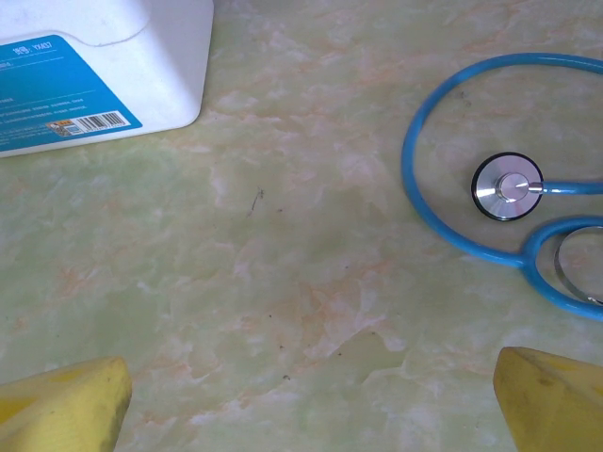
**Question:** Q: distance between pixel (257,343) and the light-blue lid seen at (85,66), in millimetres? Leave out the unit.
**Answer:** 237

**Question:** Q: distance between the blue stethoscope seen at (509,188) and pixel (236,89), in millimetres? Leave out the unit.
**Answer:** 256

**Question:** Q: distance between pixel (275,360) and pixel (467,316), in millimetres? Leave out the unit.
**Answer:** 126

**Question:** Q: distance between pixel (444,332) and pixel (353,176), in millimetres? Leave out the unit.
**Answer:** 131

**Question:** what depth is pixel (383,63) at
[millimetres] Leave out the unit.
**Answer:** 334

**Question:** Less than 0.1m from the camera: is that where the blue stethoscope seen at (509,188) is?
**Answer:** Nope.

